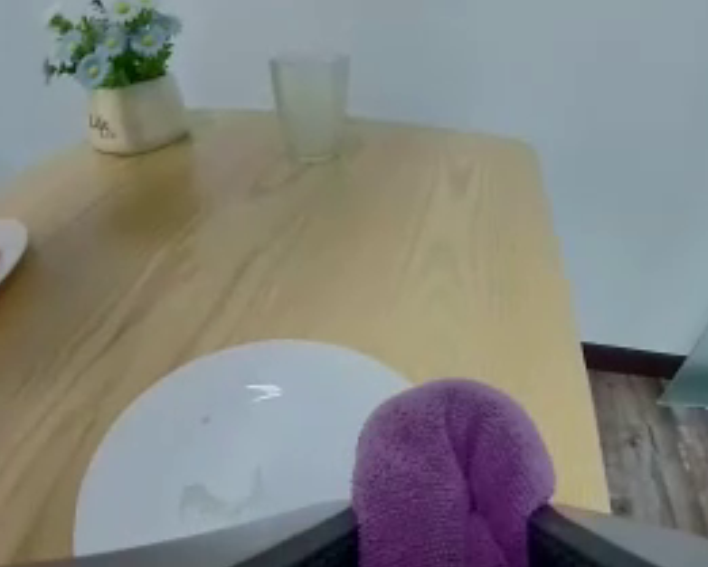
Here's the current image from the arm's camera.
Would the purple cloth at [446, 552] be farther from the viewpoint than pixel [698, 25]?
no
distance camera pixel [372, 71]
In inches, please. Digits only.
30
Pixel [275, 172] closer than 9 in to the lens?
no
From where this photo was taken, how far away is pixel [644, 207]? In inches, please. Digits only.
29
